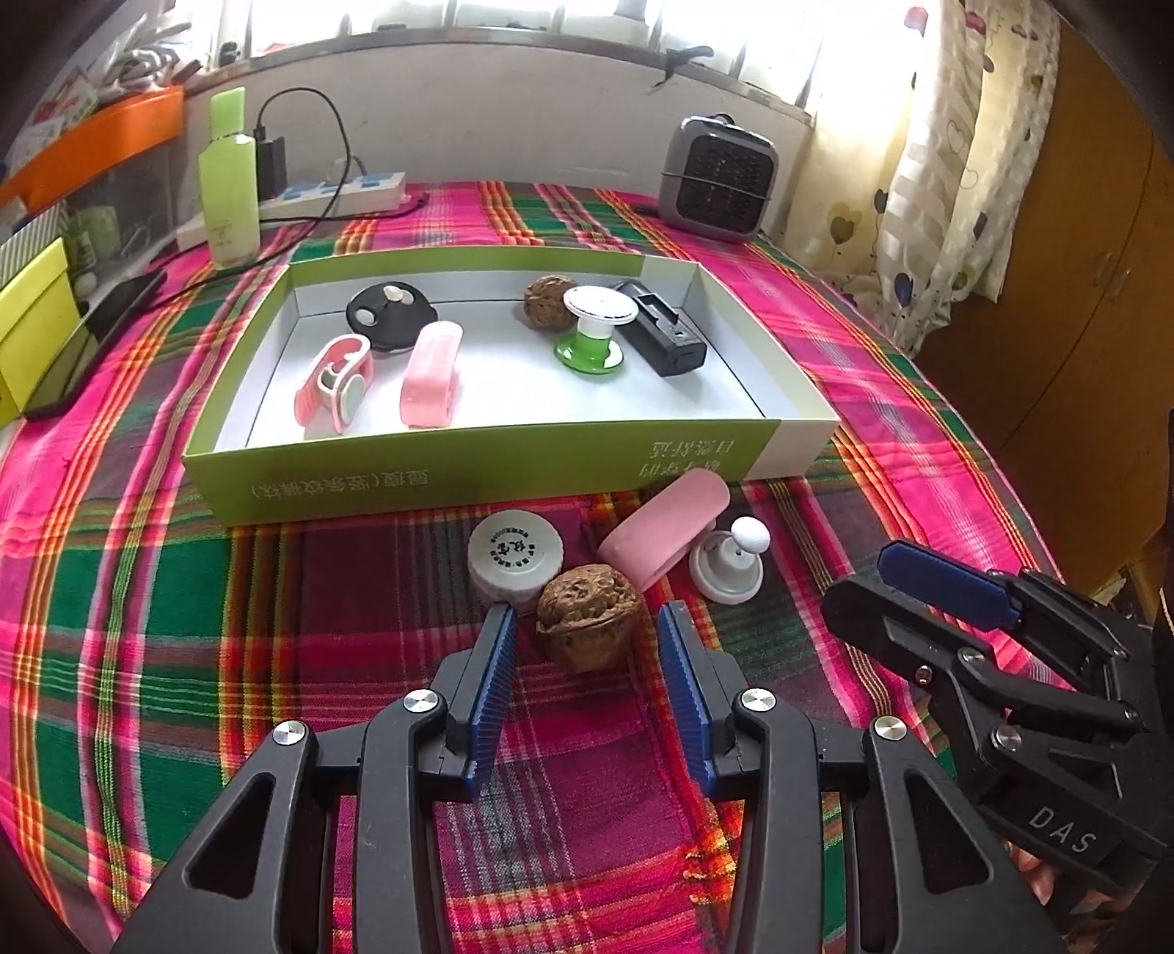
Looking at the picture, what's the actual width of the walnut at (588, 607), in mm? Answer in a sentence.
To grasp the walnut at (588, 607), the gripper must open about 24 millimetres.
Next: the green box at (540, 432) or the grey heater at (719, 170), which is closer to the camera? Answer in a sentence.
Between the green box at (540, 432) and the grey heater at (719, 170), the one closer to the camera is the green box.
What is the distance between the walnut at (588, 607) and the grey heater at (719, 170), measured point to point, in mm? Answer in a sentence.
The walnut at (588, 607) and the grey heater at (719, 170) sit about 447 millimetres from each other.
